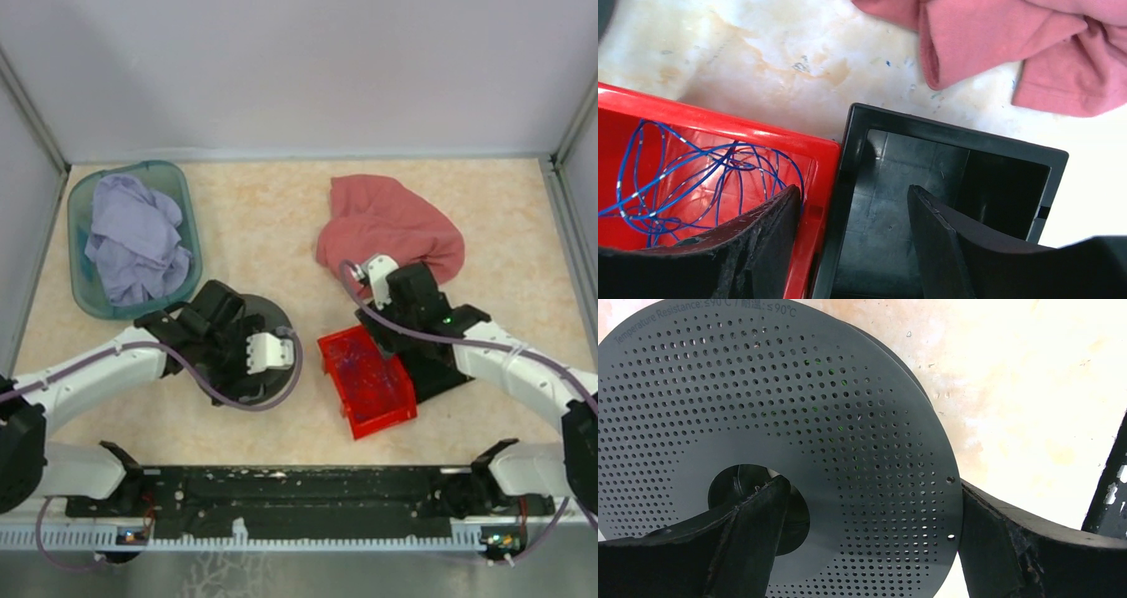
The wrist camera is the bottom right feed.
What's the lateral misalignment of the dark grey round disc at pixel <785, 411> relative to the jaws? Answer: 34 millimetres left.
